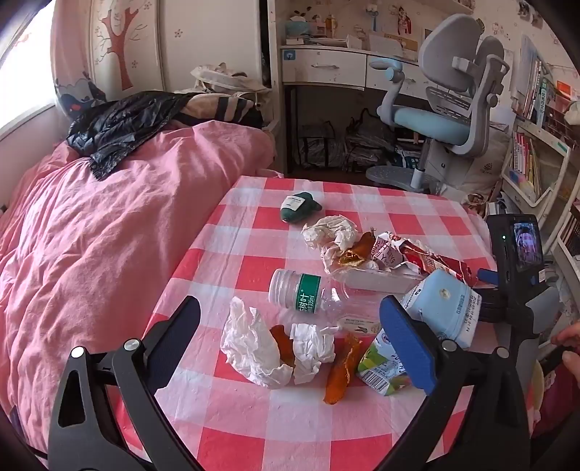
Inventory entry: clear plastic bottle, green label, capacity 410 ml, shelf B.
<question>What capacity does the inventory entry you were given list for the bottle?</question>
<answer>410 ml</answer>
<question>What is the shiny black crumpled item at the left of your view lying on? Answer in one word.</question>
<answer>bed</answer>
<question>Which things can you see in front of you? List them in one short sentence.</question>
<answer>I can see a checked tablecloth, a clear bottle, cartons, crumpled white paper, a bed, a desk and an office chair.</answer>
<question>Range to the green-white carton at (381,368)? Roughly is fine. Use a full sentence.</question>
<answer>From the lens, the green-white carton at (381,368) is about 6 in away.</answer>
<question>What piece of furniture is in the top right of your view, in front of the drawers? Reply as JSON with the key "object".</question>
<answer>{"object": "office chair"}</answer>
